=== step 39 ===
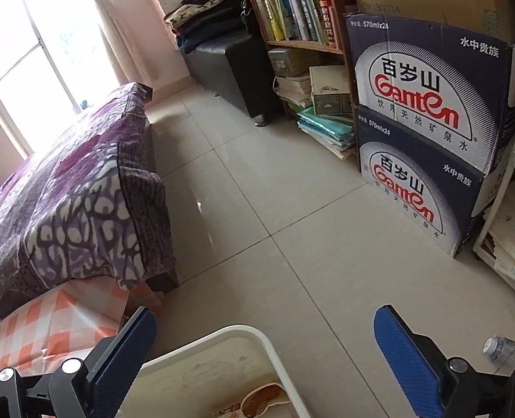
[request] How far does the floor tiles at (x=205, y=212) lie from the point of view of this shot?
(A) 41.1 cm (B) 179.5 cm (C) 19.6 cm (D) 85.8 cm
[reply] D
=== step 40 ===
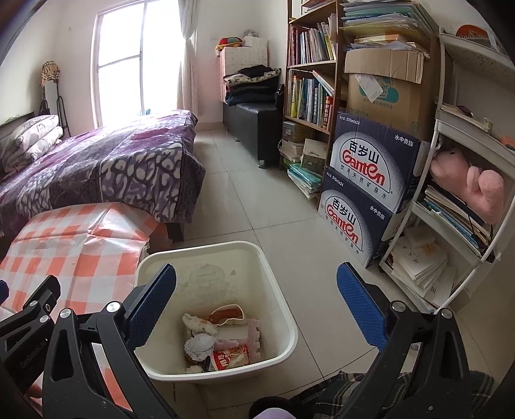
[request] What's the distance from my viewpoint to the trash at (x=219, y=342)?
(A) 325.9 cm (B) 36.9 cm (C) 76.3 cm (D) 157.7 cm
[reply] B
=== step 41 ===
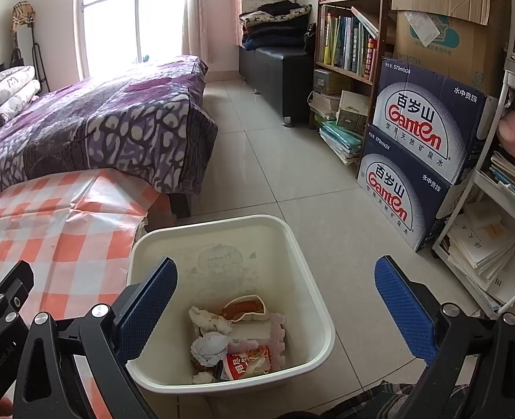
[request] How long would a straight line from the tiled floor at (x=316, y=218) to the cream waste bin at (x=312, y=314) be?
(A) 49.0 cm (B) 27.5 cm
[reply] A
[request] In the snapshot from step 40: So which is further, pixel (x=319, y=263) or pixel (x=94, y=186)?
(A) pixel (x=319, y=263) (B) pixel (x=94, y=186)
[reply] A
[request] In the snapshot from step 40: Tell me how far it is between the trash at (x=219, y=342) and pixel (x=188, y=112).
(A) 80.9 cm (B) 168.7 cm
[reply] B
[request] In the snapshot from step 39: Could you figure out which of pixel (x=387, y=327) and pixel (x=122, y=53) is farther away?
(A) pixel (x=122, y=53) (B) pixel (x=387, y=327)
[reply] A
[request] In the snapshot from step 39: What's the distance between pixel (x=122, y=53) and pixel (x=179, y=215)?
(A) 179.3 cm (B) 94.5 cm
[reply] A
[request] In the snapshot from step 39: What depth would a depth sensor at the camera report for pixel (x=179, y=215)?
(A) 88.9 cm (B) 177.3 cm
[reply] A
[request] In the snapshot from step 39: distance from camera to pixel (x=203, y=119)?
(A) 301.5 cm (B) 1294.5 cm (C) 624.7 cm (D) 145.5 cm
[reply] D
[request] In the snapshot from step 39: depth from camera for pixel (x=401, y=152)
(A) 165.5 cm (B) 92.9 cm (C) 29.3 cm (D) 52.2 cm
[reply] D
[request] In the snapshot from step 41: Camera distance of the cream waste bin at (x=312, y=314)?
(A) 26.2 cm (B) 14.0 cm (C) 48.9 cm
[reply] A
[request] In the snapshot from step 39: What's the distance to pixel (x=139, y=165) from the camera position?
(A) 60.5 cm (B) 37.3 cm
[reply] A
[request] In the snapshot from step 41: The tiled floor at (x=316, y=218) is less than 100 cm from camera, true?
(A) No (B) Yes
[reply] B
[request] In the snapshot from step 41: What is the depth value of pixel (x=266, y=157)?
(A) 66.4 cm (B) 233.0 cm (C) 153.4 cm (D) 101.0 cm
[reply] D
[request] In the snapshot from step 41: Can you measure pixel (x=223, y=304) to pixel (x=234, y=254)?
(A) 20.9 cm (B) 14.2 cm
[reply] B
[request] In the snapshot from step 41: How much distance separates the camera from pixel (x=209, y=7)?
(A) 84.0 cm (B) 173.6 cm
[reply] B
